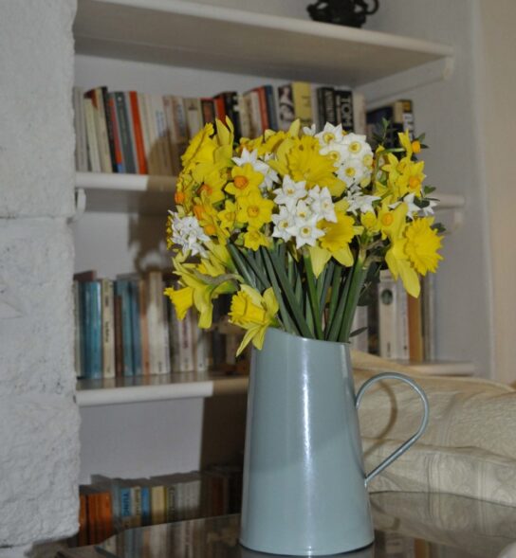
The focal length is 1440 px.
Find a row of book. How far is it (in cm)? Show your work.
Location: (181, 118)
Edges: (76, 135), (363, 101)
Apparent span = √((363 − 76)² + (135 − 101)²) = 289 px
True span ≈ 55.9 cm
Distance from the camera = focal length × true span ÷ apparent span = 1440 × 55.9 ÷ 289 = 278.5 cm
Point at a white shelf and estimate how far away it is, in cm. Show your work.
Location: (210, 384)
Edges: (79, 392), (471, 367)
Apparent span = √((471 − 79)² + (392 − 367)²) = 393 px
True span ≈ 70.6 cm
Distance from the camera = focal length × true span ÷ apparent span = 1440 × 70.6 ÷ 393 = 258.7 cm
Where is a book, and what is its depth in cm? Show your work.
Location: (108, 328)
Edges: (106, 279), (108, 377)
Apparent span = √((108 − 106)² + (377 − 279)²) = 98 px
True span ≈ 18.6 cm
Distance from the camera = focal length × true span ÷ apparent span = 1440 × 18.6 ÷ 98 = 273.3 cm
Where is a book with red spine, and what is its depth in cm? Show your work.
Location: (138, 134)
Edges: (132, 91), (142, 173)
Apparent span = √((142 − 132)² + (173 − 91)²) = 83 px
True span ≈ 15.9 cm
Distance from the camera = focal length × true span ÷ apparent span = 1440 × 15.9 ÷ 83 = 275.9 cm
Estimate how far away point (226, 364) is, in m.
2.831
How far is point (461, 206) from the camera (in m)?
2.911
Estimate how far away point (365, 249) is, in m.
1.895
